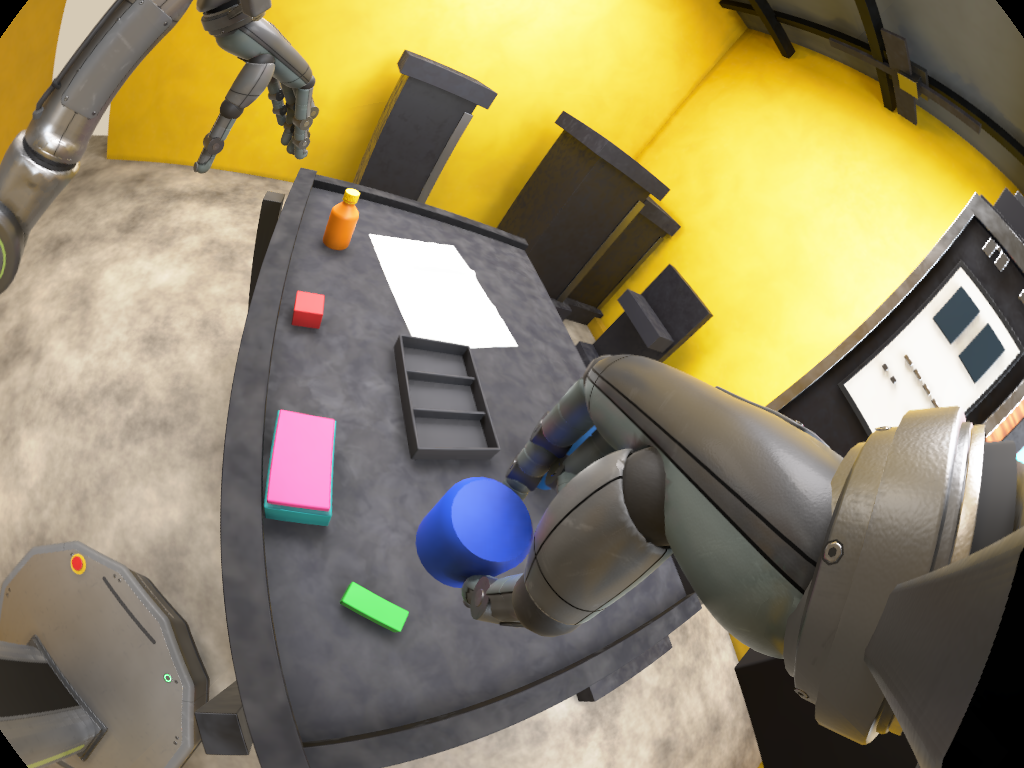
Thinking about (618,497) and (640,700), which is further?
(640,700)

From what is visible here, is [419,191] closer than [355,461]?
No

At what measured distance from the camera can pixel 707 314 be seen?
5.967ft

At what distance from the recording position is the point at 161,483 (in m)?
0.739

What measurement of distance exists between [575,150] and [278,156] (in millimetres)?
1898

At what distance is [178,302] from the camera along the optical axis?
1.078m

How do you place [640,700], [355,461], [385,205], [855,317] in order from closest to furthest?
[355,461] < [385,205] < [640,700] < [855,317]

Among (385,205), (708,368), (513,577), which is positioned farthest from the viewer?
(708,368)

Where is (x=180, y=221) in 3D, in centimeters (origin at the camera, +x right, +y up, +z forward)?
(-174.2, 85.4, 127.0)

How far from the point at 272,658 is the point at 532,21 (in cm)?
284.8

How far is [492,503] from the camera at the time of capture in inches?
7.02

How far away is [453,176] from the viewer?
2374 mm

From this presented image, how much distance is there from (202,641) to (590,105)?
11.169ft

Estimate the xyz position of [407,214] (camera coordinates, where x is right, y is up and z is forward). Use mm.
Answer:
(-299, 484, 961)

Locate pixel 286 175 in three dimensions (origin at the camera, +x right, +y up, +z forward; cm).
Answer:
(-151.9, 140.5, 191.4)

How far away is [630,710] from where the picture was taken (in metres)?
1.046

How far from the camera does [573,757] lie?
829 millimetres

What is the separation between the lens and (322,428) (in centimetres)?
41.5

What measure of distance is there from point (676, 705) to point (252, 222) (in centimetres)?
324.2

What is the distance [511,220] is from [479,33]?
130.2cm

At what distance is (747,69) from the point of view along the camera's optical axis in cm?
166.0

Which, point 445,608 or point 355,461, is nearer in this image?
point 445,608

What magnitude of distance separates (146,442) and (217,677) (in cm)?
73.7
